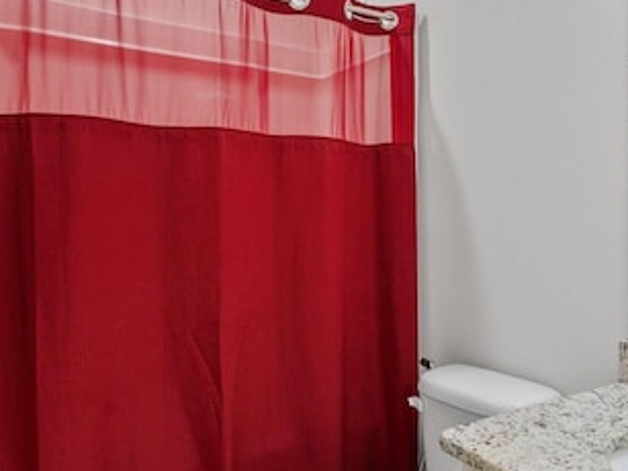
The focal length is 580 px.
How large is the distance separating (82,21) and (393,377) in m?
1.37

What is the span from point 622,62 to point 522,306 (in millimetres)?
704

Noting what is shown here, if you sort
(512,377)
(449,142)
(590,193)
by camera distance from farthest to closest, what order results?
(449,142) → (512,377) → (590,193)

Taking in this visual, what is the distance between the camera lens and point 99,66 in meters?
1.63

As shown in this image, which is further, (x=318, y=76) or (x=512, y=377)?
(x=318, y=76)

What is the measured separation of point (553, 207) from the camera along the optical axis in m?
1.44

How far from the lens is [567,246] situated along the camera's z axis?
1.40 metres

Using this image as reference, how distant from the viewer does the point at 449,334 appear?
190 centimetres

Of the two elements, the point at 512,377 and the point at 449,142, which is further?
the point at 449,142

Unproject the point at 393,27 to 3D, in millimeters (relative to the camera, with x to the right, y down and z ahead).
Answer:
(274, -696, 1919)

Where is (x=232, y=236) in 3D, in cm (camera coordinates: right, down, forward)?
(-21, 0, 176)

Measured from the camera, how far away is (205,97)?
5.67ft

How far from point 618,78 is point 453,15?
2.29ft

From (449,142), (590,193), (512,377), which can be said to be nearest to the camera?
(590,193)

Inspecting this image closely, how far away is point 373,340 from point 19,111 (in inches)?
45.8

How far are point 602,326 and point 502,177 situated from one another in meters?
0.52

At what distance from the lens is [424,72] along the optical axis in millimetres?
1962

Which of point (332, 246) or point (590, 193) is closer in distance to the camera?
point (590, 193)

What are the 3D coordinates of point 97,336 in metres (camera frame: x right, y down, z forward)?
(-0.52, 0.25, 1.64)

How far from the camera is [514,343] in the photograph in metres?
1.60

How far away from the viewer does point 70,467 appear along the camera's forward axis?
1.62 meters

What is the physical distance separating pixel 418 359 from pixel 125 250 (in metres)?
0.98

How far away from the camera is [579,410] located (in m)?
1.10
